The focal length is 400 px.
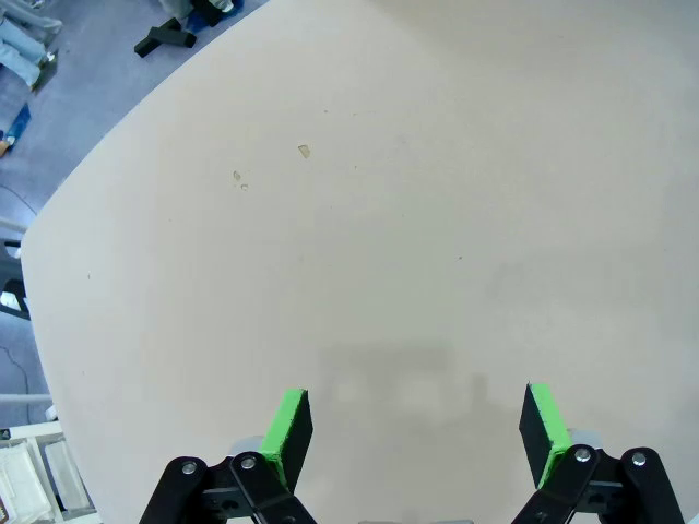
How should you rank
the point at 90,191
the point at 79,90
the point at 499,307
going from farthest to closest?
the point at 79,90 → the point at 90,191 → the point at 499,307

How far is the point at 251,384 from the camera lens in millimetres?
267

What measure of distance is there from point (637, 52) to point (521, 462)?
325 mm

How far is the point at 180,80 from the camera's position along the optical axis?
13.43 inches

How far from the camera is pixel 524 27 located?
254mm

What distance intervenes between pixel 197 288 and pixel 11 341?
2364mm

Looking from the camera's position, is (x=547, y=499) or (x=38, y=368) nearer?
(x=547, y=499)

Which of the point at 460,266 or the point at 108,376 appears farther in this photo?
the point at 108,376

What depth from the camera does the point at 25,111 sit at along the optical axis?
2.046m

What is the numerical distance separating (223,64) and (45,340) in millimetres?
351

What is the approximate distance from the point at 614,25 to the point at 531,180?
181 millimetres

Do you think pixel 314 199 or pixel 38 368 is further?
pixel 38 368

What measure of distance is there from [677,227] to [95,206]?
50.9 cm

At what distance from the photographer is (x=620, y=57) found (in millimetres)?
228

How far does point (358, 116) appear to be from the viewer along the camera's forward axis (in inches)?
10.97

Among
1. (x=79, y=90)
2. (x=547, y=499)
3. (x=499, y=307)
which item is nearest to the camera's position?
(x=547, y=499)

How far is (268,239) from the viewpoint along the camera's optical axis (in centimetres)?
28.2

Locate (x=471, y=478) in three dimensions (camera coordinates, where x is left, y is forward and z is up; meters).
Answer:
(-0.078, 0.217, -0.134)

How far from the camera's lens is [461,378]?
230 millimetres

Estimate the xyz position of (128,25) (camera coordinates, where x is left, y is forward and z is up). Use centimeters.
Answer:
(133.5, 180.7, 146.8)

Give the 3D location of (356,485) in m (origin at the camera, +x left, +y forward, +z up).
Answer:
(-0.006, 0.236, -0.146)

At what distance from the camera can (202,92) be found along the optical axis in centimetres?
32.8

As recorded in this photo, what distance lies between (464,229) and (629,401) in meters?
0.159
